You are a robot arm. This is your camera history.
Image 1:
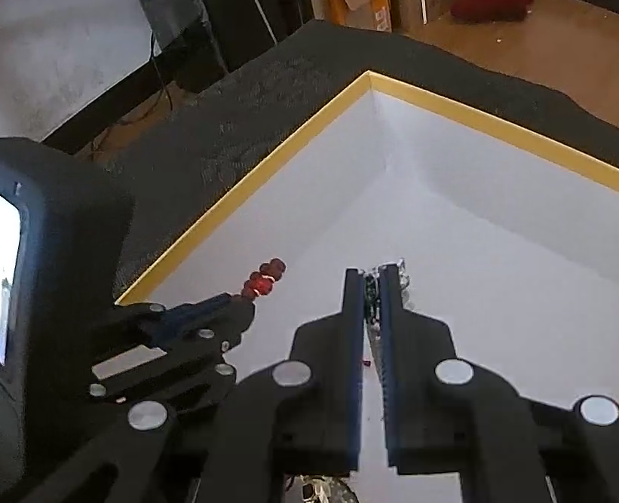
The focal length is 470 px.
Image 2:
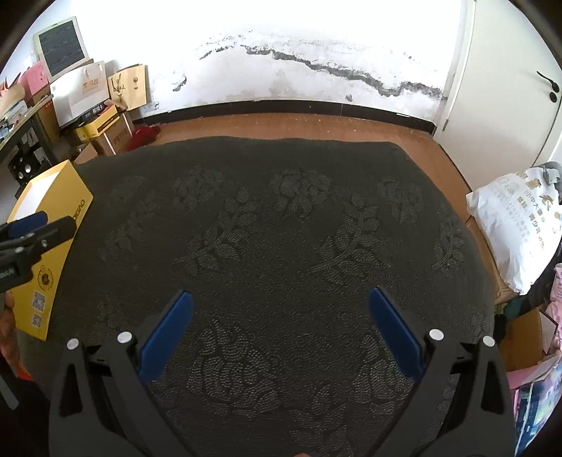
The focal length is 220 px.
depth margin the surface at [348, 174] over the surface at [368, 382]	7 in
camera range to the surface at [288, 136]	47 in
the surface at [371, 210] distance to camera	11 in
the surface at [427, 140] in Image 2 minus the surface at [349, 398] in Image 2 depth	44 in
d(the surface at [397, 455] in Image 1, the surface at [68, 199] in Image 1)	3 in
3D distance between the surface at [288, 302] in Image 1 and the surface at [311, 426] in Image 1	11 in
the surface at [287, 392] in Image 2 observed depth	6 in
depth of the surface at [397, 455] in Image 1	3 in
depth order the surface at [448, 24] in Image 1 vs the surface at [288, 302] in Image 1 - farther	the surface at [448, 24] in Image 1
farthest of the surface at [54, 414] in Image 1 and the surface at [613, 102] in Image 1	the surface at [613, 102] in Image 1
